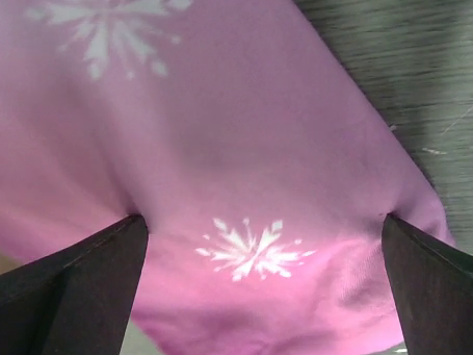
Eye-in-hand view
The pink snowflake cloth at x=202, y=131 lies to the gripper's left.
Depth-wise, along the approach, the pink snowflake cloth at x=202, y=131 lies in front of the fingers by 0.8 cm.
